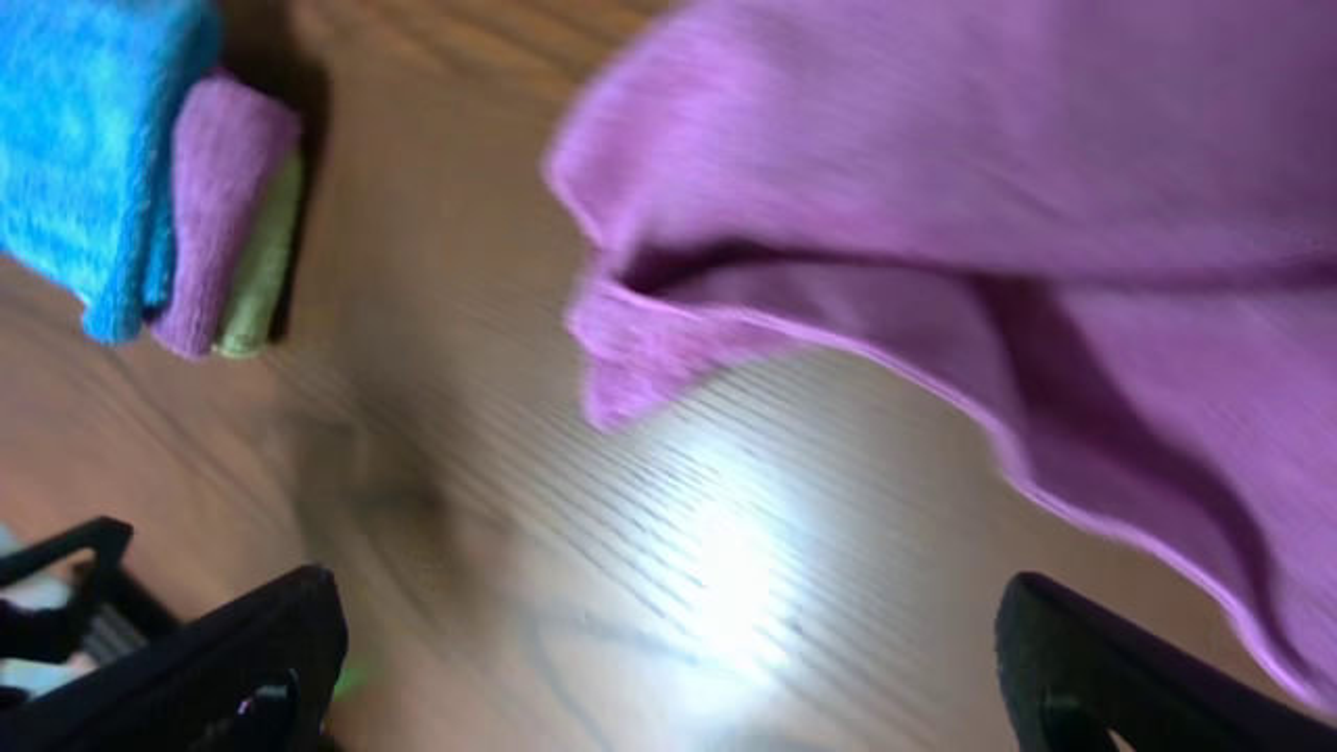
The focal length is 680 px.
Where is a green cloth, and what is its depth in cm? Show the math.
Location: (262, 270)
Edges: (236, 357), (295, 155)
Apparent size = sqrt((295 - 236)^2 + (357 - 155)^2) = 210 px
Actual size: about 10.7 cm
Depth = focal length * actual size / apparent size = 680 * 10.7 / 210 = 34.6 cm
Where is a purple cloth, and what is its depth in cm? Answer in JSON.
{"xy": [968, 189], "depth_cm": 17.4}
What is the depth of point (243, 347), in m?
0.345
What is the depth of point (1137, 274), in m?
0.169
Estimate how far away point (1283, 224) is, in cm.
15.9
